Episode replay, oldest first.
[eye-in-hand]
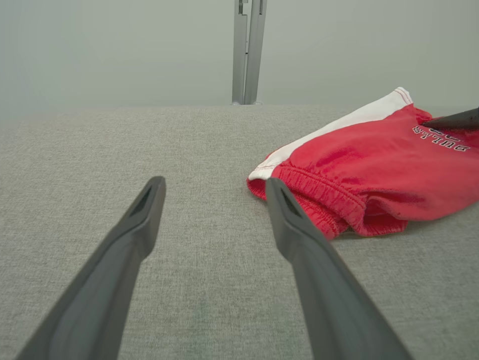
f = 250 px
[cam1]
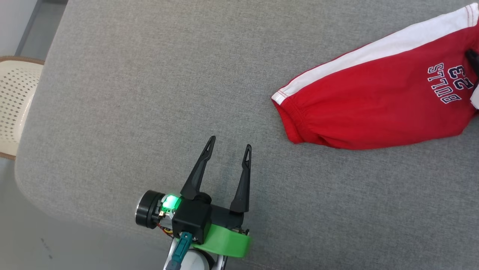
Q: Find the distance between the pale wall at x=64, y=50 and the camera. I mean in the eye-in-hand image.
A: ~57.7 centimeters
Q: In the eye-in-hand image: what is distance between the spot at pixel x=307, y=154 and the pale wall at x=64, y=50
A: ~71.9 centimeters
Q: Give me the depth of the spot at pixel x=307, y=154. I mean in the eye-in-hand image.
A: ~21.6 centimeters
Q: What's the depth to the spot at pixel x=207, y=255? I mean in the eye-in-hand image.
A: ~18.7 centimeters
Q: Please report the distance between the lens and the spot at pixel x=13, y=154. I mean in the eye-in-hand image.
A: ~27.5 centimeters
